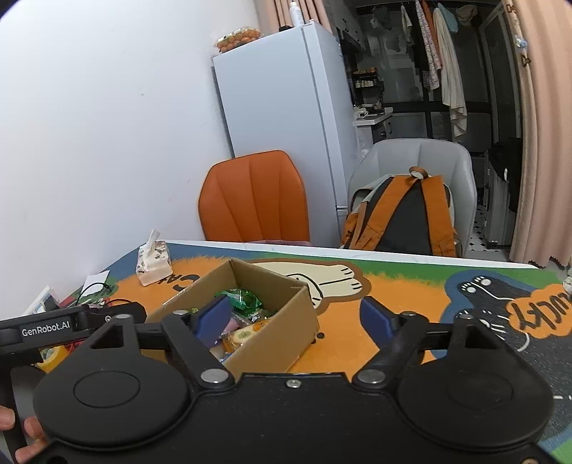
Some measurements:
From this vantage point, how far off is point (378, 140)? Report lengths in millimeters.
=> 1898 mm
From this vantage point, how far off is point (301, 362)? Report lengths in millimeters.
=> 333 mm
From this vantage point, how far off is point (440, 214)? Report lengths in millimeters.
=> 673 mm
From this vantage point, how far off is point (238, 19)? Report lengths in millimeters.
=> 1205 mm
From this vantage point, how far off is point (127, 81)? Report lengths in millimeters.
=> 740 mm
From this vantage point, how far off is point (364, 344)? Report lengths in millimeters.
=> 340 mm
